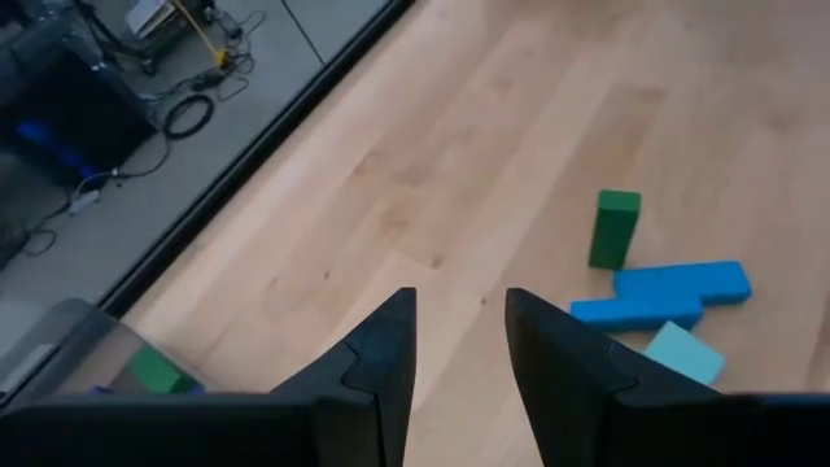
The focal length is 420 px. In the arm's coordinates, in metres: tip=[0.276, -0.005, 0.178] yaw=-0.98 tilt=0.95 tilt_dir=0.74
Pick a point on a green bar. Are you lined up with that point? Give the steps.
Green bar: at (617, 209)
Where the gripper would land if it went straight down: (497, 430)
Offset right in the image ~ 0.086 m
Offset up in the image ~ 0.105 m
Image right, in the arm's axes = (cos(yaw), sin(yaw)) = (cos(-0.98), sin(-0.98)) = (0.557, -0.830)
Image up, in the arm's axes = (-sin(yaw), cos(yaw)) = (0.830, 0.557)
Move = offset right * image right + offset up * image up = 0.086 * (0.557, -0.830) + 0.105 * (0.830, 0.557) = (0.135, -0.013) m
New position = tip + move = (0.276, -0.005) + (0.135, -0.013) = (0.411, -0.018) m
Distance to move = sqrt(0.135**2 + (-0.013)**2) = 0.136 m
Lined up (within 0.02 m)? 0.136 >= 0.02, so no
